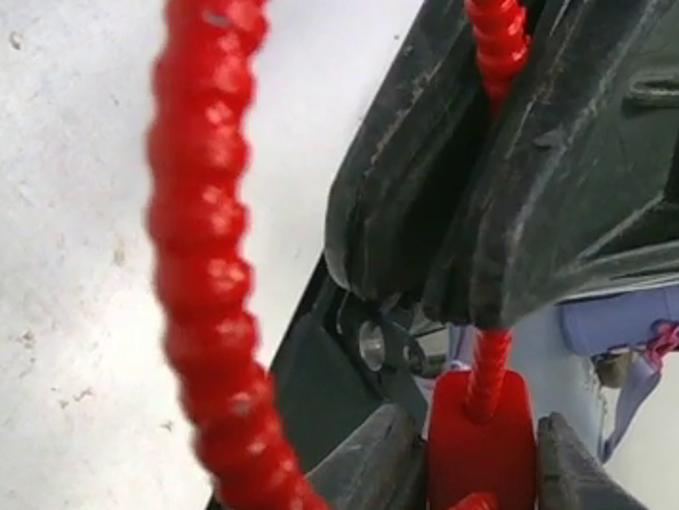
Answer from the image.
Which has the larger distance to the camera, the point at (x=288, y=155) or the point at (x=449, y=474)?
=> The point at (x=288, y=155).
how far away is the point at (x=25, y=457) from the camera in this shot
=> 11.3 in.
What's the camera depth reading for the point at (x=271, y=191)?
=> 17.4 in.
